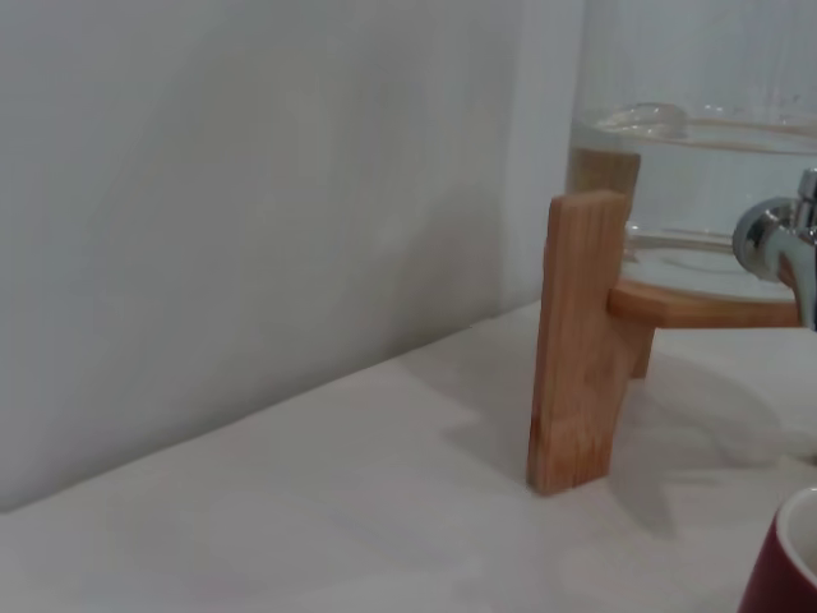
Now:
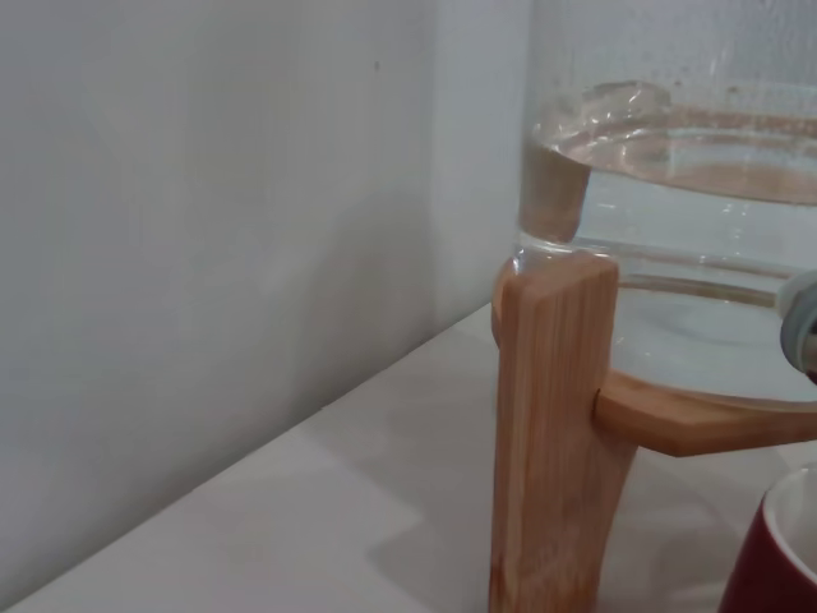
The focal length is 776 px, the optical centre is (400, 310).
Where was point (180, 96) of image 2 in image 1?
[336, 96]
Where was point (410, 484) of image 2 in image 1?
[474, 399]
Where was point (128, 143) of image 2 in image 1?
[300, 124]
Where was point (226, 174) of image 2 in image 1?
[359, 156]
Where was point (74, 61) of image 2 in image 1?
[276, 64]
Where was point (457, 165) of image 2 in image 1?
[525, 178]
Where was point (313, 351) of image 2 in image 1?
[404, 307]
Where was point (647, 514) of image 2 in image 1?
[657, 428]
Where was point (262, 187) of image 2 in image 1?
[381, 170]
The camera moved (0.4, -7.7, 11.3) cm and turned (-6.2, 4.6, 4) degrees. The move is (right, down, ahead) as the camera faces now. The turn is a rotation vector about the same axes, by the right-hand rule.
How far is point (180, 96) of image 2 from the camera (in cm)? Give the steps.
In image 1: (336, 96)
Lens distortion: small
Without the rotation = (336, 96) rotated by (6.2, -4.6, -4) degrees = (251, 7)
Parallax in y = 7 - 96 = -89 px
Pixels from centre = 7 - 310 = -303 px
Depth = (focal length * move down - pixels from centre * move ahead) / parallax = (776 * (-7.7) - (-303) * 11.3) / (-89) = (-5975.2 - (-3423.9)) / (-89) = -2551.3 / (-89) = 28.7 cm
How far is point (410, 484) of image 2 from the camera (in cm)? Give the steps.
In image 1: (474, 399)
Lens distortion: small
Without the rotation = (474, 399) rotated by (6.2, -4.6, -4) degrees = (414, 311)
Parallax in y = 311 - 484 = -173 px
Pixels from centre = 311 - 310 = 1 px
Depth = (focal length * move down - pixels from centre * move ahead) / parallax = (776 * (-7.7) - 1 * 11.3) / (-173) = (-5975.2 - 11.3) / (-173) = -5986.5 / (-173) = 34.6 cm
